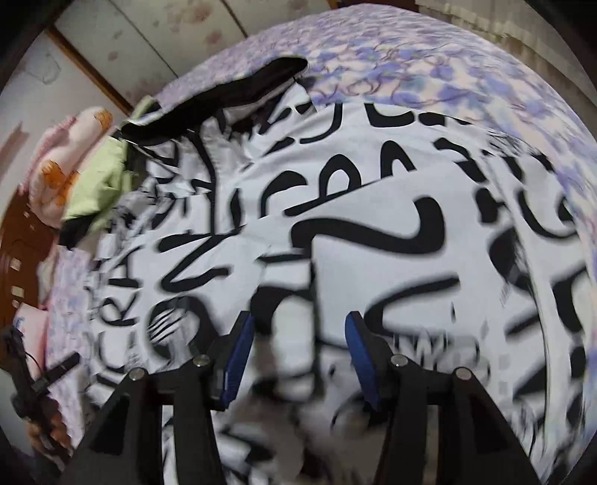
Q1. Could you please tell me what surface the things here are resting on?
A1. A bed with a floral sheet

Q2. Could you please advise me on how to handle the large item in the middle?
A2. Grip the fabric gently and avoid creasing it

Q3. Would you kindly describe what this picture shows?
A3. A white garment with bold black lettering is spread out on a floral-patterned bed in front of a gripper, with a pale green cloth item and a pillow-like item off to the left.

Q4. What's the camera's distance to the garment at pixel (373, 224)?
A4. approximately 151 millimeters

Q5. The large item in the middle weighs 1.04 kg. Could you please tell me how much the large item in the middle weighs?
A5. 1.04 kg

